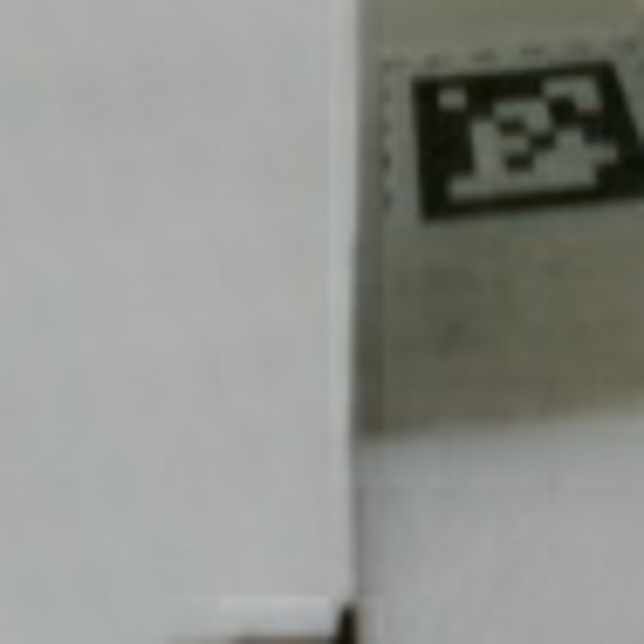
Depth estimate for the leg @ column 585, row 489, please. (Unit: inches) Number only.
2.7
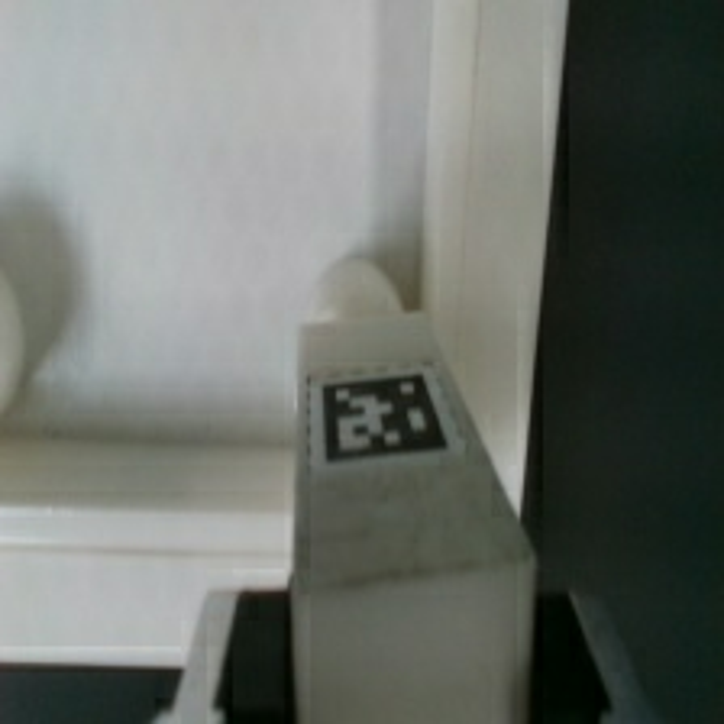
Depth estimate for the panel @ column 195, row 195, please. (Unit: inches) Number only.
5.6
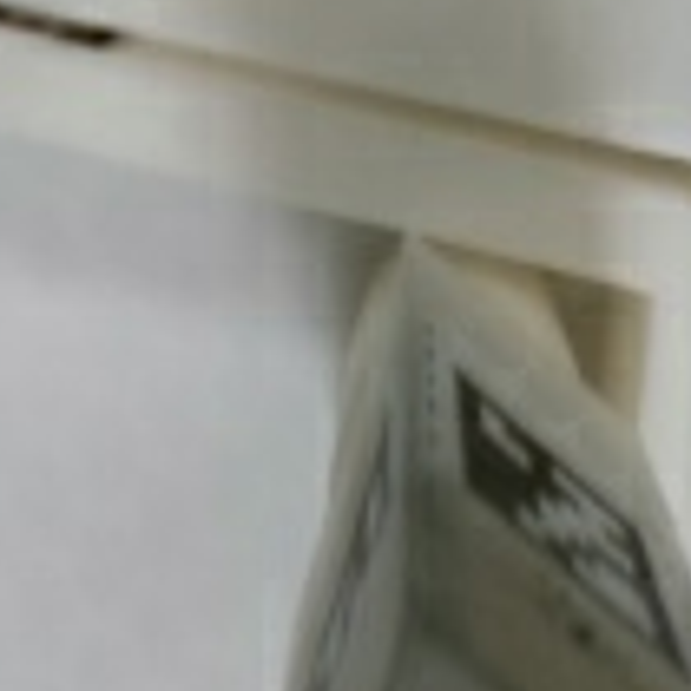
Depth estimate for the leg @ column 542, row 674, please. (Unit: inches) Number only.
2.4
